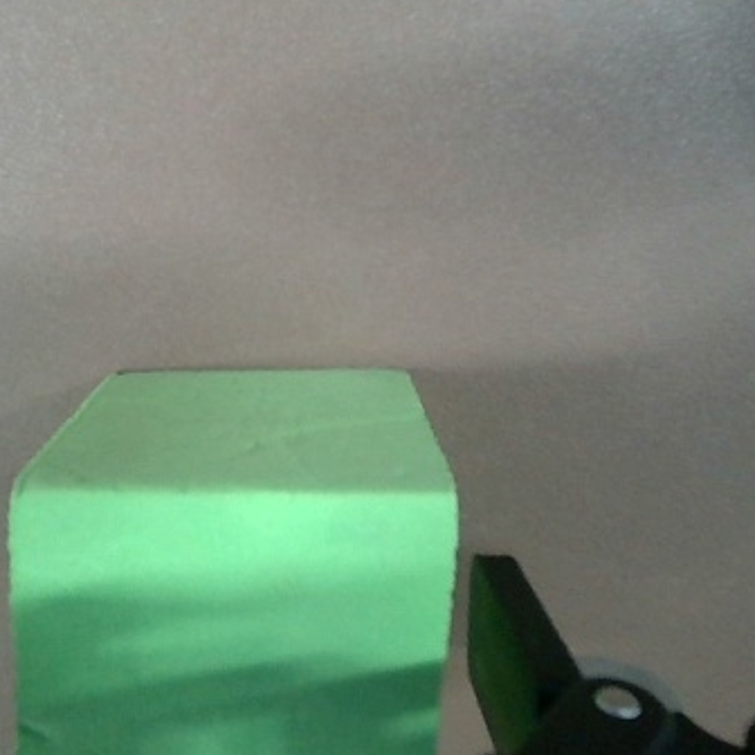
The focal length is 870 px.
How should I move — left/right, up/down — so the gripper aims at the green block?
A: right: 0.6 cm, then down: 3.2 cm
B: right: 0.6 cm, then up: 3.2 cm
B
